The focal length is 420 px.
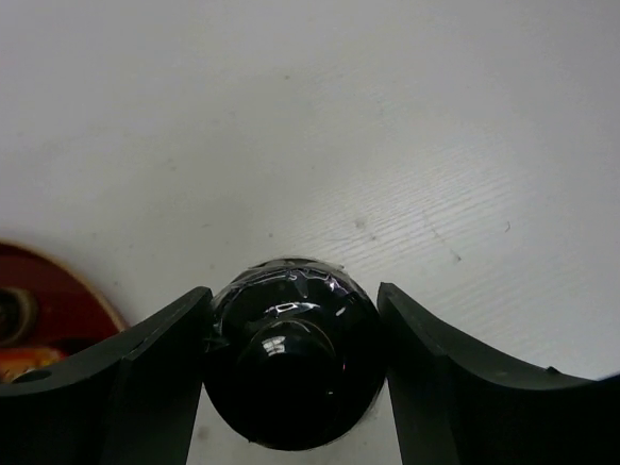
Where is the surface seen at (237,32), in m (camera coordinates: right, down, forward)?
(-0.055, -0.151, 0.316)

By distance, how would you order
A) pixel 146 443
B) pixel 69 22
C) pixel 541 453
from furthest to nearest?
pixel 69 22
pixel 146 443
pixel 541 453

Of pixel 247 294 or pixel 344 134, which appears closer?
pixel 247 294

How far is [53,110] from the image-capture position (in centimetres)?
32.5

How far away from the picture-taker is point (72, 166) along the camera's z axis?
0.314 meters

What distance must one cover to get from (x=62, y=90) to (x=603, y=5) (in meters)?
0.398

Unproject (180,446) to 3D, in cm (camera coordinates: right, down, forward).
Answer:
(-3.5, 5.7, 10.9)

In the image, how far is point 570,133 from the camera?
10.66 inches

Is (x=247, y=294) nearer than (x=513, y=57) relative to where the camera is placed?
Yes

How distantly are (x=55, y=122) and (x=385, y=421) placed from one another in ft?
1.061

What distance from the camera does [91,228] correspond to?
302 millimetres

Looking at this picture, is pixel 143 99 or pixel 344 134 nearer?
pixel 344 134

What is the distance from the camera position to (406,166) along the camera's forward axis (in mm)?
281

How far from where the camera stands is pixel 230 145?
300 mm

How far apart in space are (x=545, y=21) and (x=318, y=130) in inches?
6.76

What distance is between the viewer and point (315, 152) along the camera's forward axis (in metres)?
0.291

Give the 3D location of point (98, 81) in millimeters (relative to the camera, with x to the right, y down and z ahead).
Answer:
(-165, -117, 324)

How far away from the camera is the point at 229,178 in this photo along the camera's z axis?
0.970 ft

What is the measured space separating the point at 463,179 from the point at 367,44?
0.391ft

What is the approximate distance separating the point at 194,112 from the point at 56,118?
0.112 metres

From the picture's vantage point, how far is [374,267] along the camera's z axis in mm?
271

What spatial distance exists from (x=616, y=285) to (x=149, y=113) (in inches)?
13.20

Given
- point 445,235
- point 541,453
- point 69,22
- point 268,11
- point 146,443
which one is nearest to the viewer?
point 541,453
